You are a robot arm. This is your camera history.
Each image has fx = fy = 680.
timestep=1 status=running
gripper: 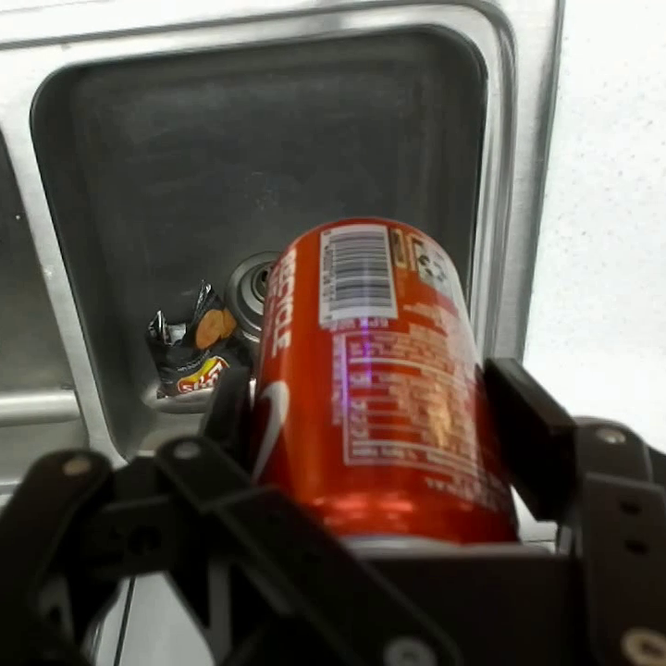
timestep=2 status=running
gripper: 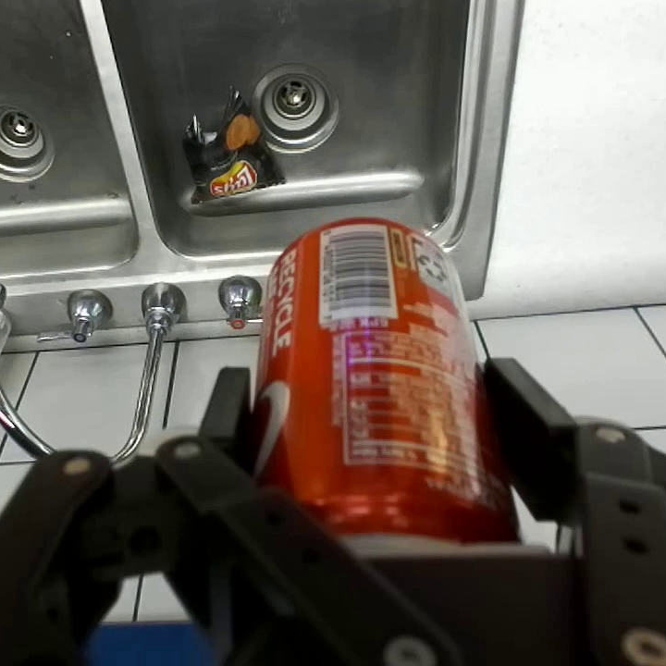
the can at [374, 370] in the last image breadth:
4.9 cm.
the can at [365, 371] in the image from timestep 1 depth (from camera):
13.6 cm.
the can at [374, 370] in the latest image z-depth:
13.7 cm.
